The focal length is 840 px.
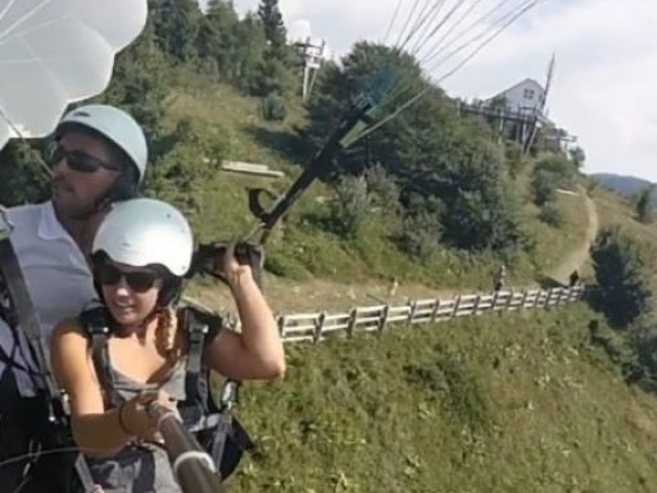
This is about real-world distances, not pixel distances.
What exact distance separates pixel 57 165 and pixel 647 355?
1307 inches

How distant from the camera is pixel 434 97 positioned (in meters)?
33.3

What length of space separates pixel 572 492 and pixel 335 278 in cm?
870

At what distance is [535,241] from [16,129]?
35.7 metres

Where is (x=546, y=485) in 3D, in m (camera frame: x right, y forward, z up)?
(4.80, 20.35, -5.45)

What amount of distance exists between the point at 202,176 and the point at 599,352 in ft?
52.9

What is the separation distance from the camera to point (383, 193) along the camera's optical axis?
1233 inches

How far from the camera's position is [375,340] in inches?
822

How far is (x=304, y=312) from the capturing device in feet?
70.6

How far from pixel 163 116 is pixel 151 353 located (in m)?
21.2

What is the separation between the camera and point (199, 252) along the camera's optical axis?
326 centimetres

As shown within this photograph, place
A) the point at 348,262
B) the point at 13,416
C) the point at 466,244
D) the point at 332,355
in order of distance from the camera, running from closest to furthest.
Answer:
the point at 13,416 < the point at 332,355 < the point at 348,262 < the point at 466,244

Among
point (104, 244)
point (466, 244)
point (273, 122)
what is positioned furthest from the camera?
point (273, 122)

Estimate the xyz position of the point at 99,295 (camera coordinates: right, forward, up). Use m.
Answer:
(-0.90, 3.21, -0.19)

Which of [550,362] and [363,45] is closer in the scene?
[550,362]

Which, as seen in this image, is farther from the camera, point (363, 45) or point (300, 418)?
point (363, 45)

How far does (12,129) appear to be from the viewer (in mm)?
6192

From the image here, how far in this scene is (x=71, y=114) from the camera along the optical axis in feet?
12.3

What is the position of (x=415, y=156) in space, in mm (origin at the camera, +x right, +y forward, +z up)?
(3130, 33507, 3408)

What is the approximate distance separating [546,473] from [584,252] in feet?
86.1

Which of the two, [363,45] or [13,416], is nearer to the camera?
[13,416]

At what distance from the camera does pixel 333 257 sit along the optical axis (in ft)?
87.4

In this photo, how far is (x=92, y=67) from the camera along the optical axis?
634 centimetres
